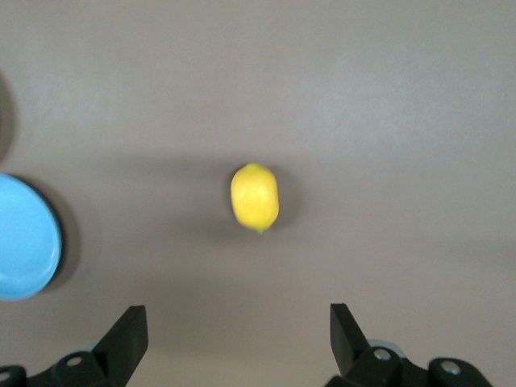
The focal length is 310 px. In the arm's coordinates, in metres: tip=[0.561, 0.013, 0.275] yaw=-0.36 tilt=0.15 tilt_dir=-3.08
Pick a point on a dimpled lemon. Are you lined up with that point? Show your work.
Dimpled lemon: pixel (255, 201)
Where the gripper would land: (274, 211)
Offset right in the image ≈ -0.022 m
Offset up in the image ≈ 0.014 m
Image right, in the arm's axes = (cos(yaw), sin(yaw)) = (cos(-0.36), sin(-0.36)) = (0.936, -0.352)
Image up, in the arm's axes = (-sin(yaw), cos(yaw)) = (0.352, 0.936)
Move = offset right × image right + offset up × image up = -0.022 × (0.936, -0.352) + 0.014 × (0.352, 0.936) = (-0.016, 0.021) m
Target = tip + move = (0.561, 0.013) + (-0.016, 0.021) = (0.545, 0.034) m
Length of the move = √((-0.016)² + 0.021²) = 0.026 m
Lined up (within 0.02 m)? 0.026 ≥ 0.02, so no
